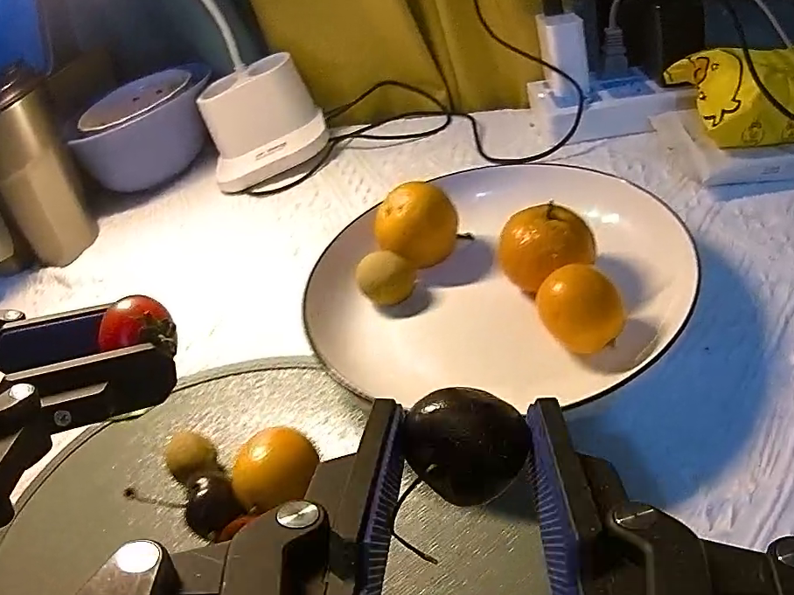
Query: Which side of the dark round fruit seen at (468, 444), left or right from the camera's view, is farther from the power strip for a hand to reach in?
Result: left
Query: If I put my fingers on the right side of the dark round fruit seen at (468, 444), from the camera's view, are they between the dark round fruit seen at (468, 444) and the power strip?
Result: yes
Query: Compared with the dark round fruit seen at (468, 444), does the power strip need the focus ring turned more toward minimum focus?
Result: no
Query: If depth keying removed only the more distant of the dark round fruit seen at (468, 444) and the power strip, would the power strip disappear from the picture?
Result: yes
